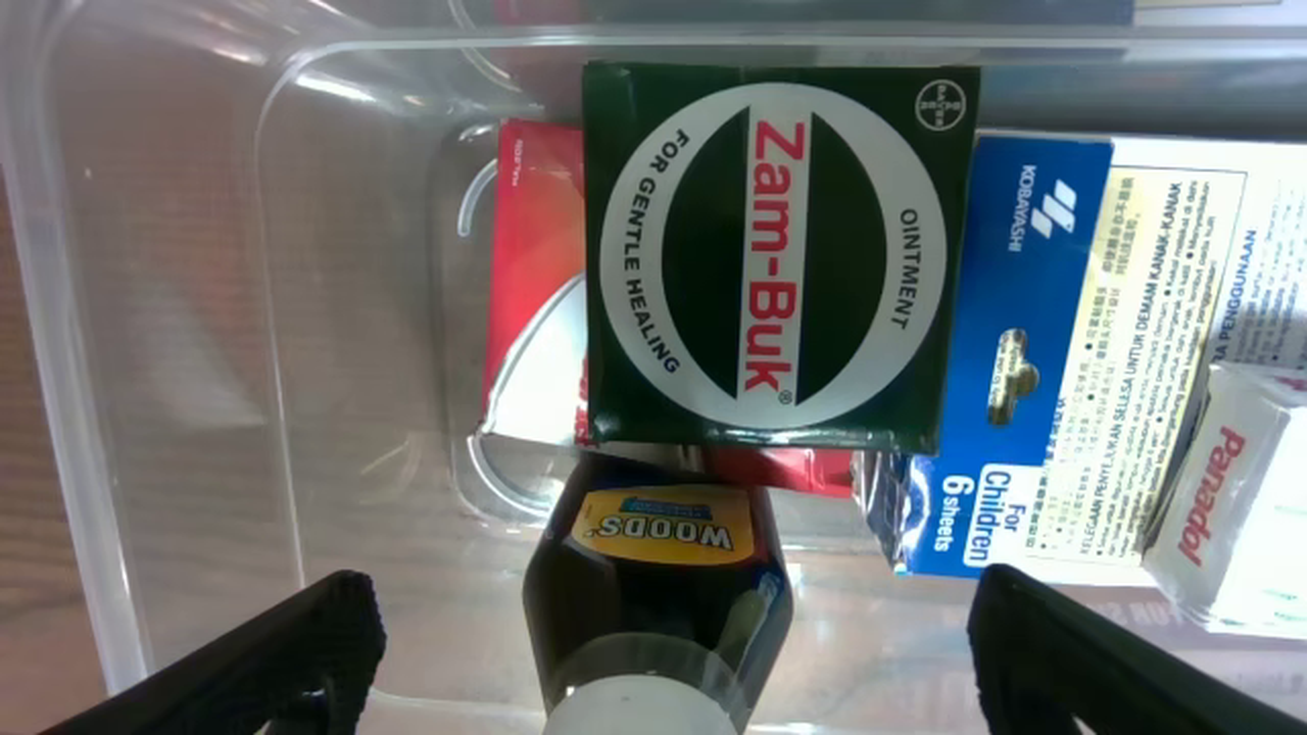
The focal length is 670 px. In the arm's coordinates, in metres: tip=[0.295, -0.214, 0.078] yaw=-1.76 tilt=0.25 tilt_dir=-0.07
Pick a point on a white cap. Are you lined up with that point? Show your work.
White cap: pixel (623, 705)
Where the gripper would land: (657, 528)
Gap right in the image ≈ -0.004 m
Gap up in the image ≈ -0.013 m
Image right, in the arm's axes = (cos(yaw), sin(yaw)) = (cos(-1.76), sin(-1.76)) = (-0.188, -0.982)
Image up, in the arm's axes = (-sin(yaw), cos(yaw)) = (0.982, -0.188)
Move = gap right × image right + gap up × image up = -0.004 × (-0.188, -0.982) + (-0.013) × (0.982, -0.188) = (-0.012, 0.006) m
Goal = tip + move = (0.295, -0.214) + (-0.012, 0.006) = (0.283, -0.208) m
Length of the move = √((-0.012)² + 0.006²) = 0.013 m
Lined up (within 0.02 m)? 0.013 < 0.02, so yes
